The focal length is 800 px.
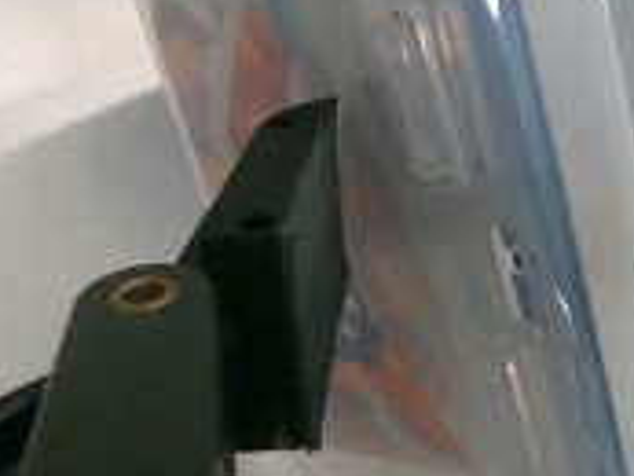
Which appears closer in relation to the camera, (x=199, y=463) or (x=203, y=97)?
(x=199, y=463)

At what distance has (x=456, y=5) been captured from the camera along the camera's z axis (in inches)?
3.78

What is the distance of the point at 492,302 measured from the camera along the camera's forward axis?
0.380ft

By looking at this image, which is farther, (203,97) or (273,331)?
(203,97)

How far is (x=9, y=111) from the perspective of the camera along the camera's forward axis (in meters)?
0.15

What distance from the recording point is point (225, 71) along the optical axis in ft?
0.50

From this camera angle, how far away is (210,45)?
0.503 feet

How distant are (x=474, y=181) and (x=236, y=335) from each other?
0.04m

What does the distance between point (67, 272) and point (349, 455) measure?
0.06 meters

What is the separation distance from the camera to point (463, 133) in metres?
0.10

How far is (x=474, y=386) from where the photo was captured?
5.01 inches

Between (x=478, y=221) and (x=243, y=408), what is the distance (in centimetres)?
4.3

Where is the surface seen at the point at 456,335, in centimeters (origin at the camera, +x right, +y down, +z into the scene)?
(2.2, 1.5, 12.5)

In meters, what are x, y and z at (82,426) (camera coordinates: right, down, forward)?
(-0.017, 0.014, 0.063)

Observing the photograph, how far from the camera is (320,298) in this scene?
96 mm

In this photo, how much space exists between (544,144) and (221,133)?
0.07 m

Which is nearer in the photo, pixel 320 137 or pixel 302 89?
pixel 320 137

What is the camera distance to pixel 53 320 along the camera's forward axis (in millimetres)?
142

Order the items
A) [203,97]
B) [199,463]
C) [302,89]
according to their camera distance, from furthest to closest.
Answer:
[203,97] → [302,89] → [199,463]

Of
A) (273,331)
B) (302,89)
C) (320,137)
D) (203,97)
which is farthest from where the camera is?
(203,97)

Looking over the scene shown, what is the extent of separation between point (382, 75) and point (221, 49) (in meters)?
0.05

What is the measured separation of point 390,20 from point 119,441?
0.07 meters

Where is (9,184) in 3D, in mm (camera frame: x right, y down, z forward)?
(-52, -10, 147)
